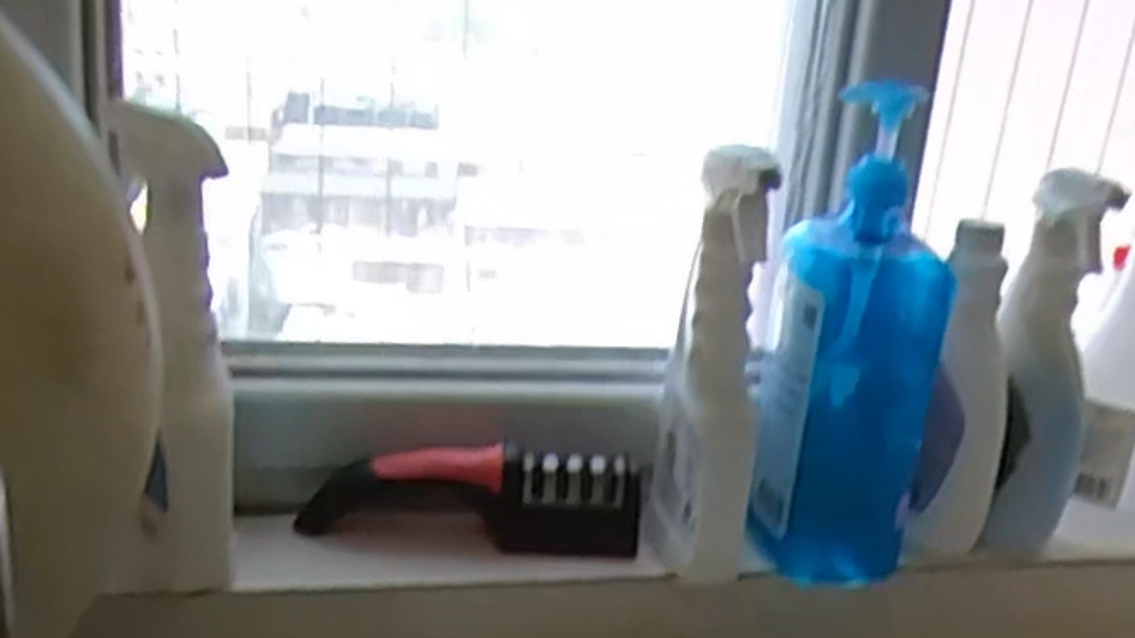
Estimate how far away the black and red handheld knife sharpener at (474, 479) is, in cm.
70.6
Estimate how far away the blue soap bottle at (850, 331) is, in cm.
68.3
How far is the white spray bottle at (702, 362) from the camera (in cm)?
68.0
